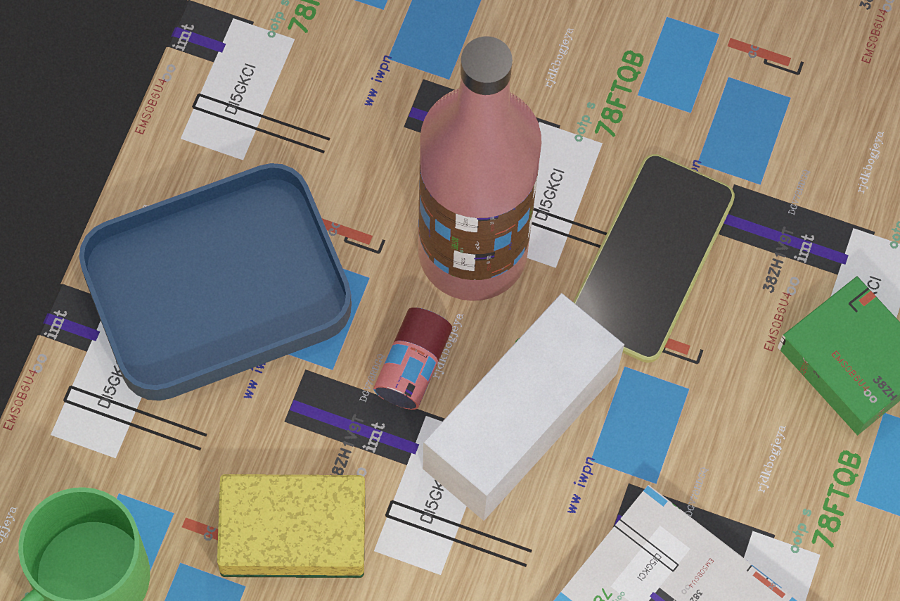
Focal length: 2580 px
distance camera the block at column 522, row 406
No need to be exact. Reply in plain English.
Looks like 1.7 m.
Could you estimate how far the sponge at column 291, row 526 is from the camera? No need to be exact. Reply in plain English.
1.7 m, roughly.
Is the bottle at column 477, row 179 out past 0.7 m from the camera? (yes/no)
yes
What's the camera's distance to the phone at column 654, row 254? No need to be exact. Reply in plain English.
Somewhere near 1.8 m.
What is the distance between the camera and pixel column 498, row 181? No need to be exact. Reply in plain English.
1.6 m, roughly.
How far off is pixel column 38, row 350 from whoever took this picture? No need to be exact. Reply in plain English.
It's 1.8 m away.
